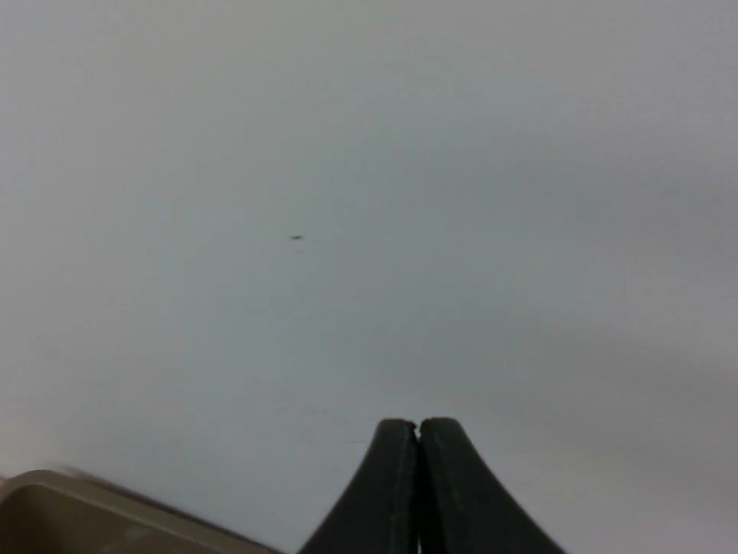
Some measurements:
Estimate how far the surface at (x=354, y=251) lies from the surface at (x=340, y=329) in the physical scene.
Approx. 0.05 meters.
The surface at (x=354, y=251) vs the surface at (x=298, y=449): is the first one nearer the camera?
Yes.
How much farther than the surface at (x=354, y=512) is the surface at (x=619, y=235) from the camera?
Approx. 0.17 meters.
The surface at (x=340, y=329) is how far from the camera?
Approx. 0.35 meters.
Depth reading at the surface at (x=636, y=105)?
Approx. 0.23 meters.
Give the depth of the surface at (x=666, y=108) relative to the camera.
Approx. 0.22 meters.
